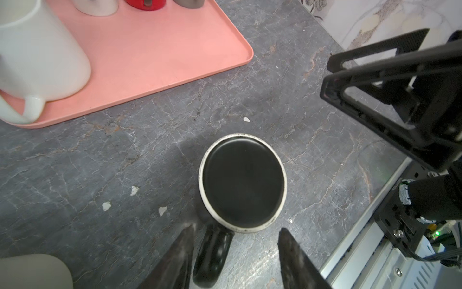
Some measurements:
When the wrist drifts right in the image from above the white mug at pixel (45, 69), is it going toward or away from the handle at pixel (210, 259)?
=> Toward.
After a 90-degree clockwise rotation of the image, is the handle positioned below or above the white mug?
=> Below.
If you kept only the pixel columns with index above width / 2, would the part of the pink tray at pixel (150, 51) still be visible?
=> No.
